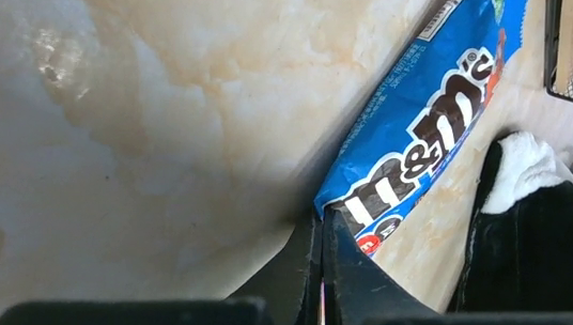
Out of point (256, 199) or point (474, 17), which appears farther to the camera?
point (474, 17)

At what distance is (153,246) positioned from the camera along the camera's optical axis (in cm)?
10.6

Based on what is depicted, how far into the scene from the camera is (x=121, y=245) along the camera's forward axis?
9.9 centimetres

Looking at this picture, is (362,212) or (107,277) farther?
(362,212)

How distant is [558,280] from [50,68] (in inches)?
14.78

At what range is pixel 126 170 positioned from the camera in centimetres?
9.3

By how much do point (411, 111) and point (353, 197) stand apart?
1.31 inches

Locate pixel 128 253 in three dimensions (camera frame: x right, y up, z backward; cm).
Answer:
(-3.3, -1.9, -10.1)

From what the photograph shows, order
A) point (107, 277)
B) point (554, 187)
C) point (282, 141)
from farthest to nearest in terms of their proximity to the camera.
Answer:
1. point (554, 187)
2. point (282, 141)
3. point (107, 277)

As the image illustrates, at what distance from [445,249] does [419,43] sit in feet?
0.650

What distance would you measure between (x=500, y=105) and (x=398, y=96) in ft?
0.547

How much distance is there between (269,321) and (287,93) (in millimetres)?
87

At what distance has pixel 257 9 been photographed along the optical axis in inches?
4.00

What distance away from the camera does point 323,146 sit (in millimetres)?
143

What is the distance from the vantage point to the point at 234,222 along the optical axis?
12.5cm

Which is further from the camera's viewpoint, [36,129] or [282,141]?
[282,141]

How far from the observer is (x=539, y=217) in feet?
1.110

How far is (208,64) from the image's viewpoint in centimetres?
9.8

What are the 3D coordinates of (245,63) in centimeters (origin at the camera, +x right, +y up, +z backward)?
(-0.9, 2.2, -10.5)

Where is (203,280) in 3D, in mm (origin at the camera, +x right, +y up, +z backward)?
(-22, -31, -124)

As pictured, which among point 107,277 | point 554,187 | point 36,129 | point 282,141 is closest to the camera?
point 36,129

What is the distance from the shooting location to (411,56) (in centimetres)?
15.2

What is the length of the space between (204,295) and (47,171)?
60 mm
